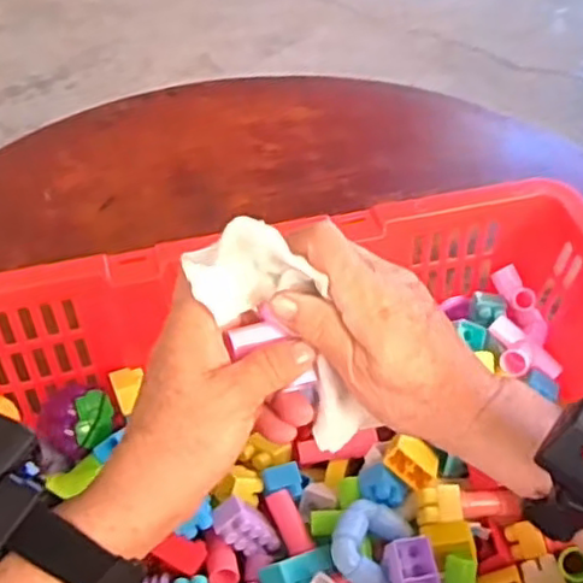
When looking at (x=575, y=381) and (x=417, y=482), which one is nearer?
(x=417, y=482)

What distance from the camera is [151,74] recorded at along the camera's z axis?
185.1 cm

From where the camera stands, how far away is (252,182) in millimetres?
831

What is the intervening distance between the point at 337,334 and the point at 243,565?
0.199 m

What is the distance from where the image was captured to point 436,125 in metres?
0.892

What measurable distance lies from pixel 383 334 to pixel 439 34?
1.765 metres

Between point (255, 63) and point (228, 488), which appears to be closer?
point (228, 488)

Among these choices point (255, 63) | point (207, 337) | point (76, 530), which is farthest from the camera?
point (255, 63)

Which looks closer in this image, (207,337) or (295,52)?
(207,337)

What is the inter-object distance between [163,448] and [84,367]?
23.8cm

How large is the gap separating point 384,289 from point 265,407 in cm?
8.9

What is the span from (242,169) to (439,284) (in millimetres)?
326

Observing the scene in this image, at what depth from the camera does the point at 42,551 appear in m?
0.306

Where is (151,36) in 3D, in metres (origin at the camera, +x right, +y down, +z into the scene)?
(-0.336, -0.604, 1.954)

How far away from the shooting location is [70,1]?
2.057 meters

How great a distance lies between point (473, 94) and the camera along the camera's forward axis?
1.818 m

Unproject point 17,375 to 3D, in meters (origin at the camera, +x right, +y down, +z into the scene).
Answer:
(-0.188, 0.058, 0.536)

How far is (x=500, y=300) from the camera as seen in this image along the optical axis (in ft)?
1.881

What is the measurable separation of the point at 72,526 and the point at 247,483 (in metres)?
0.201

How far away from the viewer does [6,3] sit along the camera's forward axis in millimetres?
2055

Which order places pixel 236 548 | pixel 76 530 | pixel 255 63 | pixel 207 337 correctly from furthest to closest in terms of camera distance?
pixel 255 63 > pixel 236 548 > pixel 207 337 > pixel 76 530

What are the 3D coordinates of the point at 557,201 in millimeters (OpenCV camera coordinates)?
(185, -61, 547)

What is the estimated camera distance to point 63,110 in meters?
1.762
